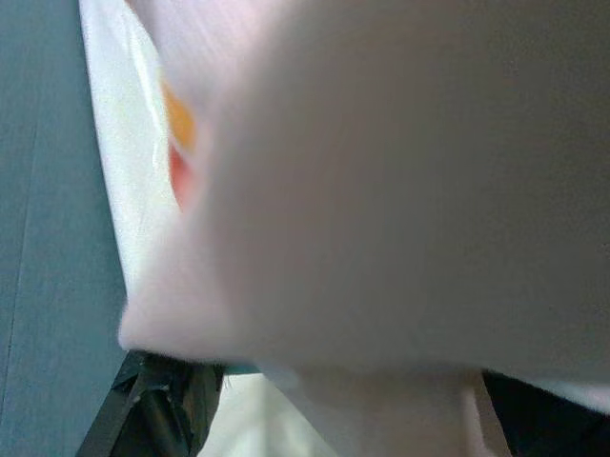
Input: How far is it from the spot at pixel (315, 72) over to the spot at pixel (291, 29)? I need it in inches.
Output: 0.3
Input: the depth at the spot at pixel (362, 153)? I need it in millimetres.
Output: 65
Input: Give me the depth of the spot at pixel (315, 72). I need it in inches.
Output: 2.4
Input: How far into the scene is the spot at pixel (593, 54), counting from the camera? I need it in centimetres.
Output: 5.6
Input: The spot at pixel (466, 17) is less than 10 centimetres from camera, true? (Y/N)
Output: Y.
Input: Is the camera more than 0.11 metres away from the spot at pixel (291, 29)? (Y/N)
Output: N.
